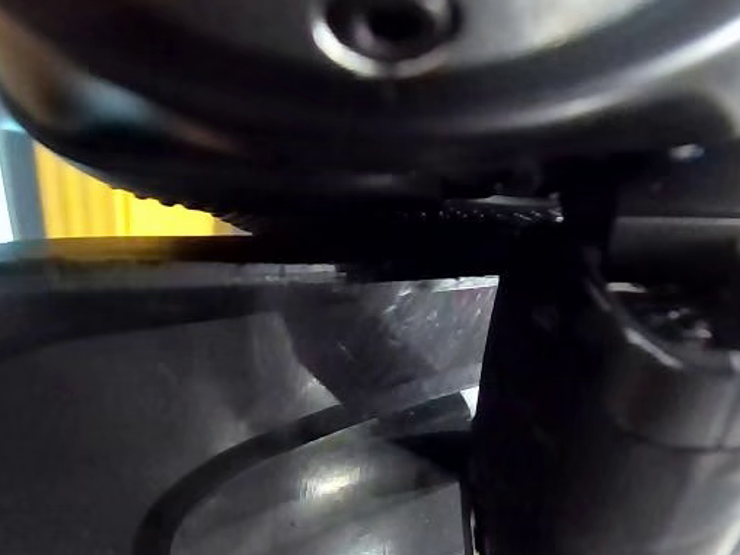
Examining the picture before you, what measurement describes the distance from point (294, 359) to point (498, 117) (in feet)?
0.179

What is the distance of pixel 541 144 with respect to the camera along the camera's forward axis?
5.0 centimetres

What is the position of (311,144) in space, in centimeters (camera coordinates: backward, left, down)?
(-5.1, 0.7, -1.5)

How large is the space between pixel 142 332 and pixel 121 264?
0.011m

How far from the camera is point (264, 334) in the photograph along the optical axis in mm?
79

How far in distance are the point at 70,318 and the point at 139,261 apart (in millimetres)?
13

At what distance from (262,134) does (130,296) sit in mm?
38

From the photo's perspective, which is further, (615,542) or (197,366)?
(197,366)

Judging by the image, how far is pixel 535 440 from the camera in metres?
0.058

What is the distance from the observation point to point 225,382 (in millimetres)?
78

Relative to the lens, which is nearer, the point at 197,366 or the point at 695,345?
the point at 695,345

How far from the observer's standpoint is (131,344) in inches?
2.81

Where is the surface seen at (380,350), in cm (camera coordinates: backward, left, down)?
(-8.7, -0.2, 1.5)

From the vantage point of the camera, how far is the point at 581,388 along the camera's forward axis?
5.0 cm

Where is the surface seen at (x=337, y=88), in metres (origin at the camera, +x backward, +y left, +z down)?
(-0.048, 0.003, -0.020)

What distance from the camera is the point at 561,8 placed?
0.141 ft

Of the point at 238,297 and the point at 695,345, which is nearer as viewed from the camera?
the point at 695,345

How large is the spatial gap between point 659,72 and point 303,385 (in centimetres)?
7.1

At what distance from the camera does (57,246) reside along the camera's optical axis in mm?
70

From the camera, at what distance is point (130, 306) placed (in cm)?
7.0

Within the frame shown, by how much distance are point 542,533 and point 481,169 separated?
51 millimetres
